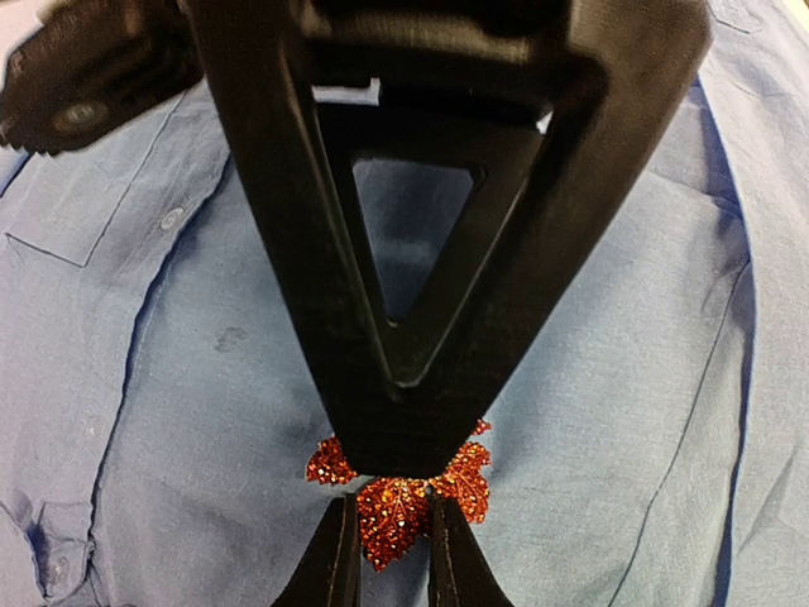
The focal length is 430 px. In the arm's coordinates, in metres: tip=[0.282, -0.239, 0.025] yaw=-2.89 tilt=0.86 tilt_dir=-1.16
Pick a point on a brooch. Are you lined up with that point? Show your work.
Brooch: pixel (395, 506)
Spot straight below the gripper: (398, 514)
Error right in the image: about 0.003 m
Error up in the image: about 0.003 m
Image right, in the arm's axes = (cos(yaw), sin(yaw)) = (cos(-2.89), sin(-2.89)) = (-0.969, -0.249)
Image up, in the arm's axes = (-sin(yaw), cos(yaw)) = (0.249, -0.969)
Move = error right * image right + error up * image up = 0.003 * (-0.969, -0.249) + 0.003 * (0.249, -0.969) = (-0.002, -0.004) m
Target = tip + move = (0.282, -0.239) + (-0.002, -0.004) = (0.280, -0.243) m
Length of the move = sqrt((-0.002)^2 + (-0.004)^2) = 0.004 m
Lined up (within 0.02 m)? 0.004 < 0.02, so yes
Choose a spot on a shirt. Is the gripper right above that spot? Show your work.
Shirt: pixel (607, 380)
Spot straight below the gripper: (398, 514)
Error right in the image: about 0.057 m
Error up in the image: about 0.032 m
Image right, in the arm's axes = (cos(yaw), sin(yaw)) = (cos(-2.89), sin(-2.89)) = (-0.969, -0.249)
Image up, in the arm's axes = (-sin(yaw), cos(yaw)) = (0.249, -0.969)
Move = error right * image right + error up * image up = 0.057 * (-0.969, -0.249) + 0.032 * (0.249, -0.969) = (-0.047, -0.045) m
Target = tip + move = (0.282, -0.239) + (-0.047, -0.045) = (0.235, -0.284) m
Length of the move = sqrt((-0.047)^2 + (-0.045)^2) = 0.065 m
Lined up (within 0.02 m)? 0.065 >= 0.02, so no
